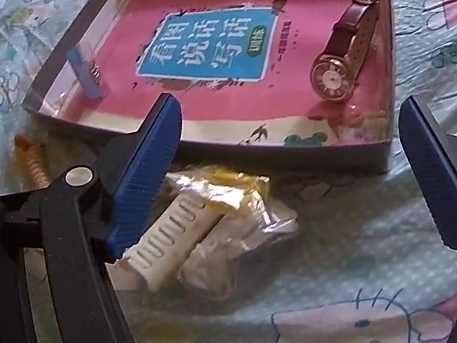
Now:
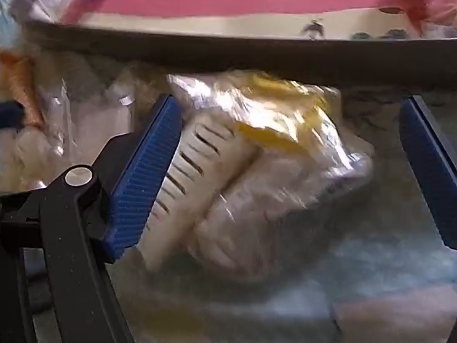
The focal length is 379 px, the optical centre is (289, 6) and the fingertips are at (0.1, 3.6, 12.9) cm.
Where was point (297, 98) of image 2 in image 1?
[246, 184]
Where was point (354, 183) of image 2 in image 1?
[286, 236]
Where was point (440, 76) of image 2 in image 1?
[348, 166]
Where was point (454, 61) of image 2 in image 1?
[352, 158]
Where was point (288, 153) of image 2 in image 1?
[241, 217]
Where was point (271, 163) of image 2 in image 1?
[230, 223]
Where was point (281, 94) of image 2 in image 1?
[235, 182]
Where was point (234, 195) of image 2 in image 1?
[206, 243]
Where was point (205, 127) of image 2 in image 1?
[186, 201]
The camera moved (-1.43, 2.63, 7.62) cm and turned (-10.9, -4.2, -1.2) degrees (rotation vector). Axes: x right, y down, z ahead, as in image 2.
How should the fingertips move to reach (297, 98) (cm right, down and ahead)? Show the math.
Match in image 1: (246, 184)
Lens distortion: too large to triangulate
Estimated depth ≈ 14.0 cm
Right of the camera = (x - centre x) × depth / focal length = (297 - 289) × 14.0 / 379 = 0.3 cm
Down from the camera = (y - centre y) × depth / focal length = (98 - 6) × 14.0 / 379 = 3.4 cm
Offset = (right, down, depth) - fingertips = (0.3, 3.4, 14.0) - (0.1, 3.6, 12.9) = (0.2, -0.2, 1.1) cm
Between the fingers? maybe
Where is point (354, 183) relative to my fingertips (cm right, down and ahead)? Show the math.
Match in image 1: (286, 236)
Lens distortion: too large to triangulate
Estimated depth ≈ 12.3 cm
Right of the camera ≈ 2.3 cm
Down from the camera ≈ 6.3 cm
Offset = (right, down, depth) - fingertips = (2.3, 6.3, 12.3) - (0.1, 3.6, 12.9) = (2.2, 2.7, -0.6) cm
Between the fingers? no
